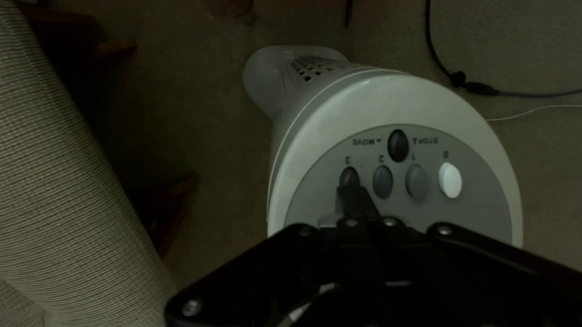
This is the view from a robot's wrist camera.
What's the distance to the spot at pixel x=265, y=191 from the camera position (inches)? About 37.8 in.
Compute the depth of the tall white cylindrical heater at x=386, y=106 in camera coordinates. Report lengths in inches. About 6.9 in.
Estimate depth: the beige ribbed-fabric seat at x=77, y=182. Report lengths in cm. About 44.5 cm.
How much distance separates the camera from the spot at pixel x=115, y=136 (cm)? About 88.9 cm.
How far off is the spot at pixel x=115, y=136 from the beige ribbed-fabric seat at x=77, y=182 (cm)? About 49.1 cm.
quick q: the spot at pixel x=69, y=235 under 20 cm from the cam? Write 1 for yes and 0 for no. 0
